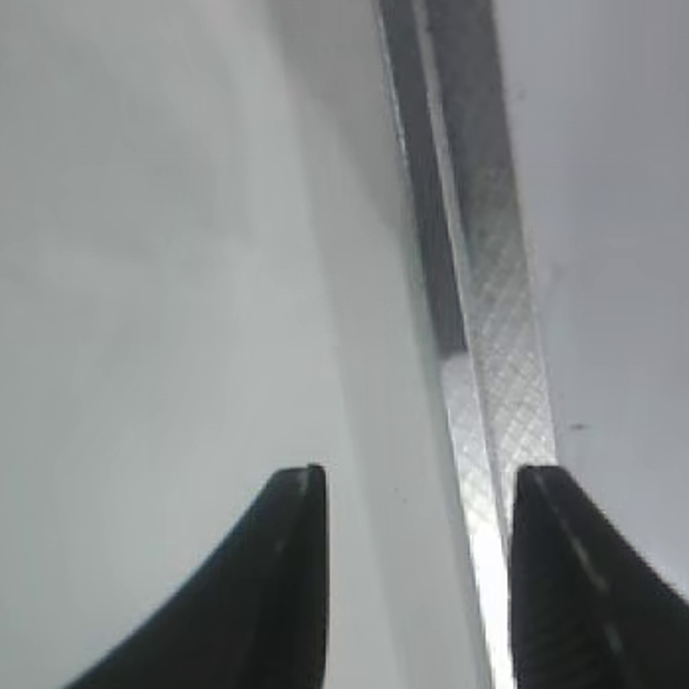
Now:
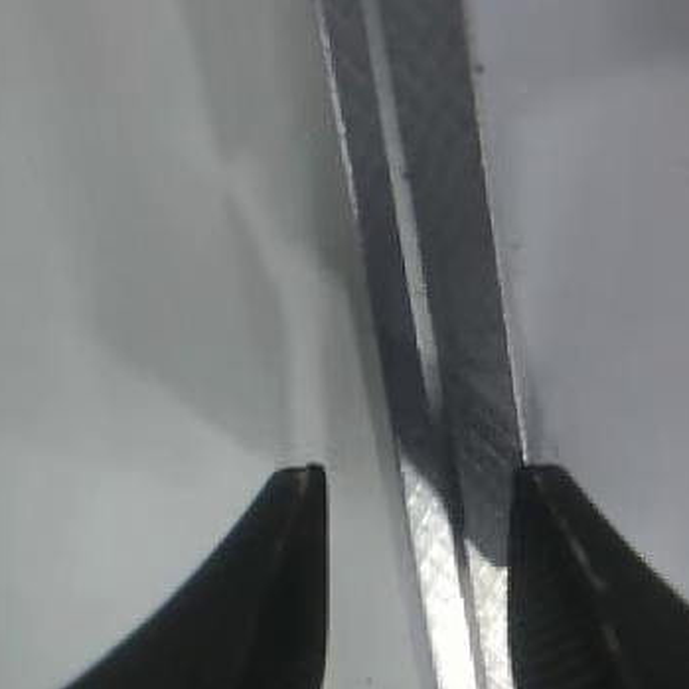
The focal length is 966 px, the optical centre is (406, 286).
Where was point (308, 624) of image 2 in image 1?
on the gripper
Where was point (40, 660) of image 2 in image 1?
[156, 505]
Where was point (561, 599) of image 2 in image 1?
on the gripper
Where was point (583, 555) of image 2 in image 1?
on the gripper
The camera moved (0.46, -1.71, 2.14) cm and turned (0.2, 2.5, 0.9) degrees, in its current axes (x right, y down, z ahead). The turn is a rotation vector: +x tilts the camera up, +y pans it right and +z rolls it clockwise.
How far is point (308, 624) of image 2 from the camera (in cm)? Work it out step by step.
Match in image 1: it moves with the camera, so can't triangulate
Depth by eye ~ 10.3 cm
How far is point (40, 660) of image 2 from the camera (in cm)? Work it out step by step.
Match in image 1: (156, 505)
Lens distortion: small
Without the rotation = (156, 505) rotated by (-0.2, -2.5, -0.9) degrees = (114, 516)
Parallax in y = 516 - 660 = -144 px
Pixels from centre = 516 - 286 = 230 px
Depth = (focal length * move down - pixels from centre * move ahead) / parallax = (966 * (-1.71) - 230 * 2.14) / (-144) = (-1651.86 - 492.2) / (-144) = -2144.06 / (-144) = 14.9 cm
